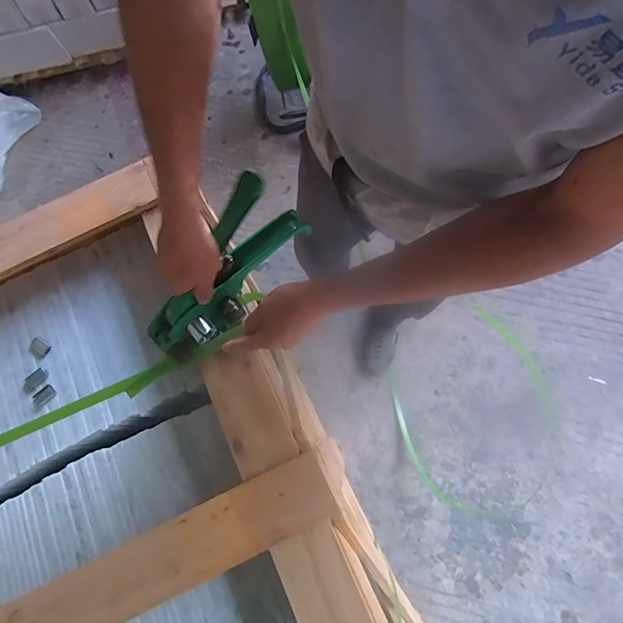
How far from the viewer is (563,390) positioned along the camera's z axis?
4.346 feet

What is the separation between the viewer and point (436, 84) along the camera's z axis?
287 millimetres

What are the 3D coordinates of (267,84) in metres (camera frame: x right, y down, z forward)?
(-0.176, -0.914, 1.673)

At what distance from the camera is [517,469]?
126.5 cm

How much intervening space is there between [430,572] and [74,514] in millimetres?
1021

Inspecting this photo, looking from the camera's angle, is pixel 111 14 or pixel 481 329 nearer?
pixel 481 329

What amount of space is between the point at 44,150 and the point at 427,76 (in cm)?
197.3

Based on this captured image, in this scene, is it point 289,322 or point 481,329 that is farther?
point 481,329

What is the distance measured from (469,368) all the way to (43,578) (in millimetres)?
1191

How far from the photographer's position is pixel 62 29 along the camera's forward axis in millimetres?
1648

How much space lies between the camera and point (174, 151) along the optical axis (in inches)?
15.81

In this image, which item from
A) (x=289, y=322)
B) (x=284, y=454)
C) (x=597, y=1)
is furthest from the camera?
(x=284, y=454)

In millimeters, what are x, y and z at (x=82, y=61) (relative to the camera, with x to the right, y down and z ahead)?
(-992, -1084, 1797)

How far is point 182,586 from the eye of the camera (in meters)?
0.483

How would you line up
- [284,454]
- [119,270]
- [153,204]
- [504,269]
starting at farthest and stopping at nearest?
[119,270] → [153,204] → [284,454] → [504,269]

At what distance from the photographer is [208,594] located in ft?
1.819

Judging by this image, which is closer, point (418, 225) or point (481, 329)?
point (418, 225)

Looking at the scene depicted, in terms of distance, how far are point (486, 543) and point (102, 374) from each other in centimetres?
116.2

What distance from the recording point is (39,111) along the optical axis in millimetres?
1794

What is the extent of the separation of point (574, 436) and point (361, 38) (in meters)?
1.393

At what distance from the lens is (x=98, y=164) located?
1729 mm

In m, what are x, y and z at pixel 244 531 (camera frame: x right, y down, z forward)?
(-0.079, 0.259, 0.488)

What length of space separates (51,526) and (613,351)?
1.565 m
